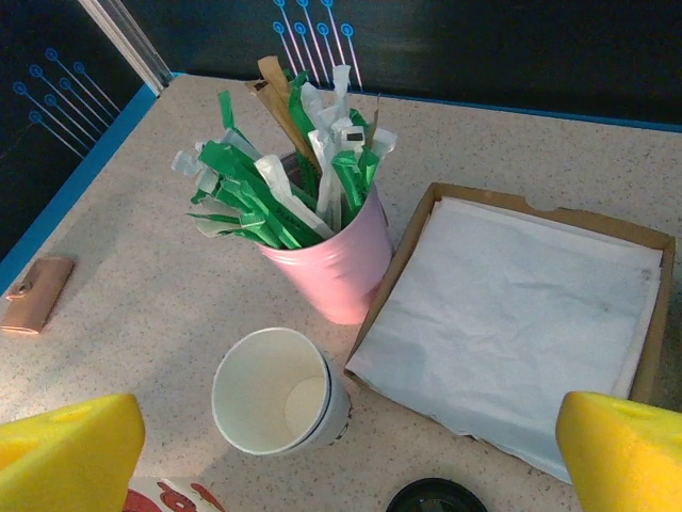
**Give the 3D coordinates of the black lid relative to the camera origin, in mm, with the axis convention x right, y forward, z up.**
(68, 323, -183)

